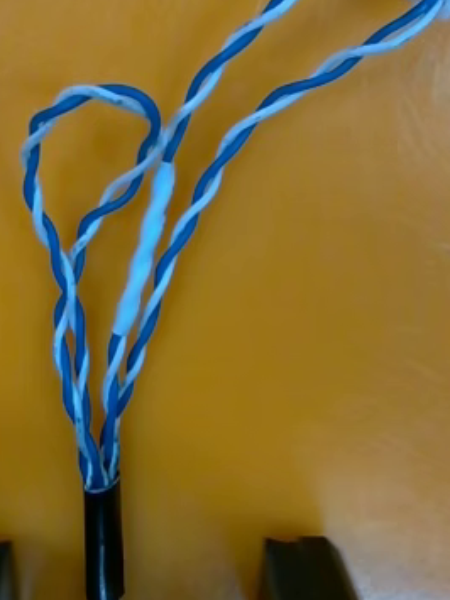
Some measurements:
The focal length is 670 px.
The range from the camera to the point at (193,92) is 8.0 cm.
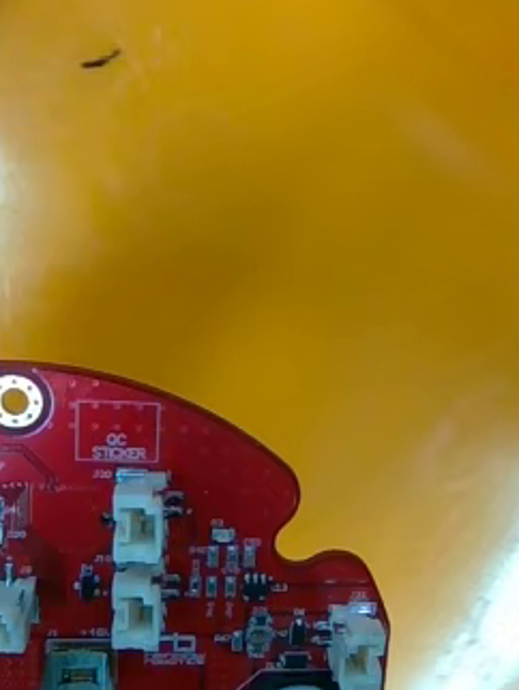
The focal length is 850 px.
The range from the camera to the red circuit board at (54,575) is 10.9 cm.
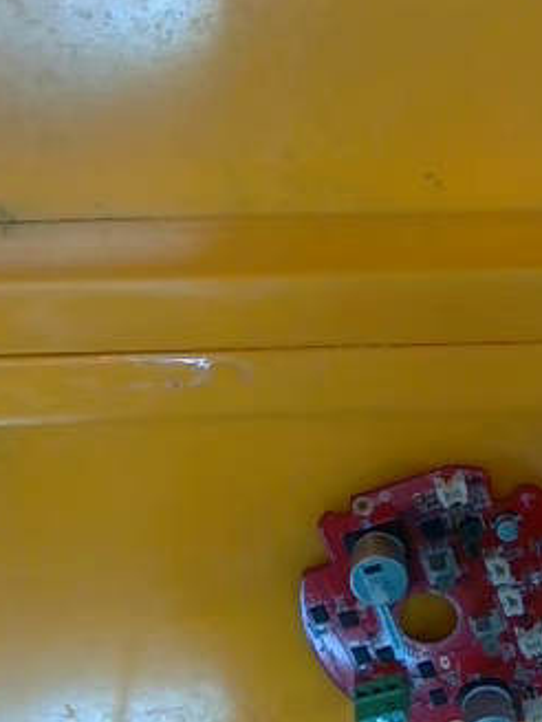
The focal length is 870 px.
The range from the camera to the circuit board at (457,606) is 25.4 cm.
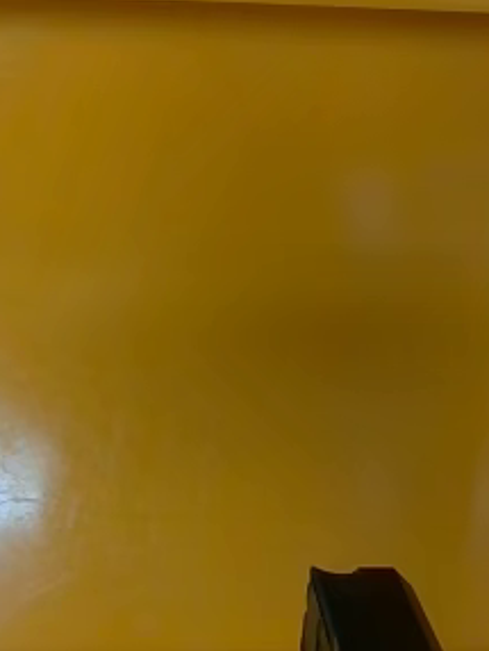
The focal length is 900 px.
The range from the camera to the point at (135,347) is 27.0 cm.
